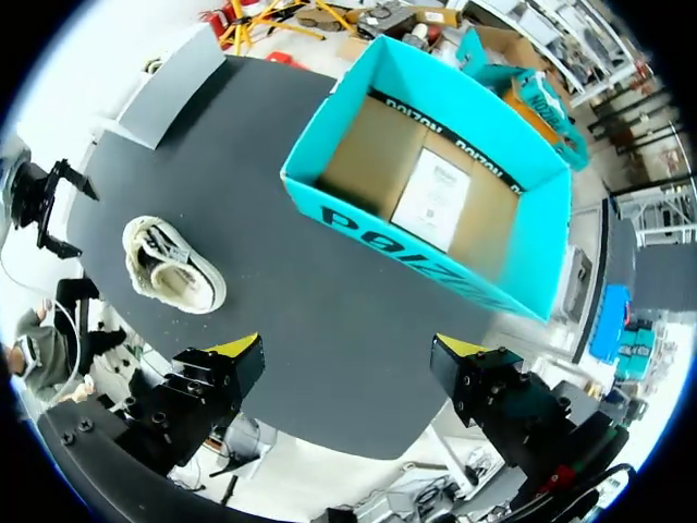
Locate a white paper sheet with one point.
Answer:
(430, 196)

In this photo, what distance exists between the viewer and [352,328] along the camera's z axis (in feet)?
1.193

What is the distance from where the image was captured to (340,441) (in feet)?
1.166

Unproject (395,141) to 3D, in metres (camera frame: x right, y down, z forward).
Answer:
(0.083, -0.214, 0.375)

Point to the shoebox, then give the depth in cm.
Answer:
[381, 229], 22.9 cm

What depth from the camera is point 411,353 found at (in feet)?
1.222

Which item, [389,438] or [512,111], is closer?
[512,111]

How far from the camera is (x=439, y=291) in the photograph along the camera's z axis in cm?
37.9

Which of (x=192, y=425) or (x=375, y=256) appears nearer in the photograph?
(x=192, y=425)

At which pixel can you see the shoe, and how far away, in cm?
(169, 263), 27.1 cm

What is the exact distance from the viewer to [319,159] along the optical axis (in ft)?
1.006

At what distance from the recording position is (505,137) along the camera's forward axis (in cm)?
29.1

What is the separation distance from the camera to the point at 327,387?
357 mm

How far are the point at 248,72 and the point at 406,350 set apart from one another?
0.666 metres

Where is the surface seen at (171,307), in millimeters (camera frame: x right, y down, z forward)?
(-336, 92, 330)

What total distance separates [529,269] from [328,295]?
0.352 m

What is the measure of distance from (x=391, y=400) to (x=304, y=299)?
0.823 feet

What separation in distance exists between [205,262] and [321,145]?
10.13 inches

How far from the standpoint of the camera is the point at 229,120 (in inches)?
13.75

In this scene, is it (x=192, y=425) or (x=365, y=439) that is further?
(x=365, y=439)
